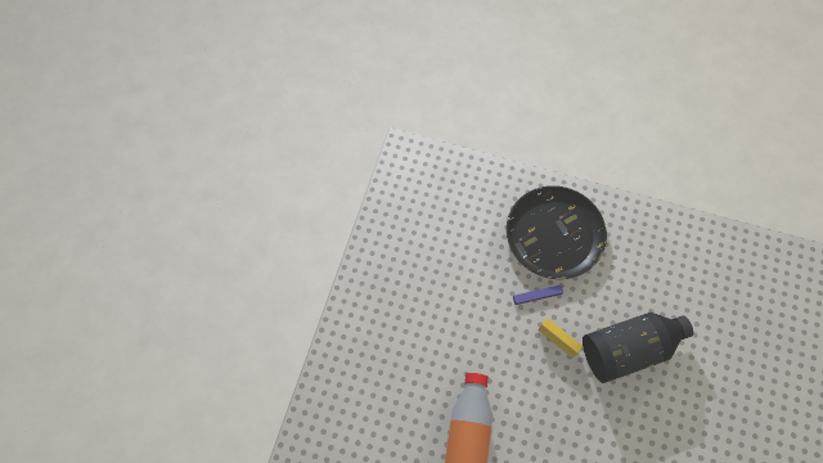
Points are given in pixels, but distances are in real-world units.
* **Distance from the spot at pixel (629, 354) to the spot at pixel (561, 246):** 19 centimeters
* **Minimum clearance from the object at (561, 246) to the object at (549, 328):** 6 centimeters
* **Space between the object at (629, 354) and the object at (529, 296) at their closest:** 7 centimeters
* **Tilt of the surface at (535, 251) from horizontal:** 0°
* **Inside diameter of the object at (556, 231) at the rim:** 14 centimeters
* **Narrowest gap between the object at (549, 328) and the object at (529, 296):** 3 centimeters
